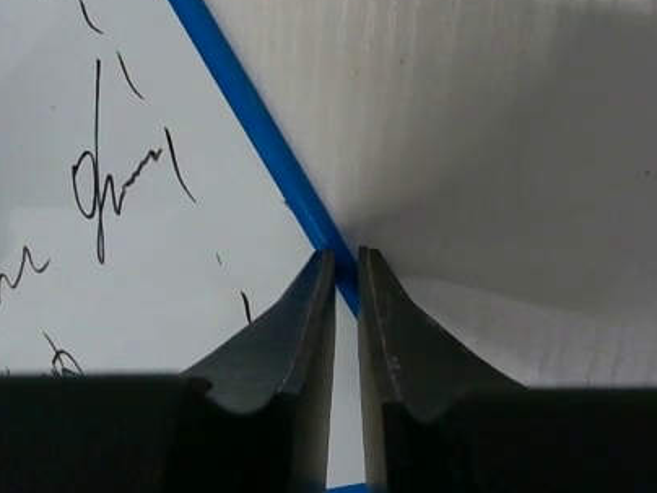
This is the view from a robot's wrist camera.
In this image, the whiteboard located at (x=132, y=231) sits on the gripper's left.
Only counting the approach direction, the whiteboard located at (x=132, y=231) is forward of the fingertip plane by 3 cm.
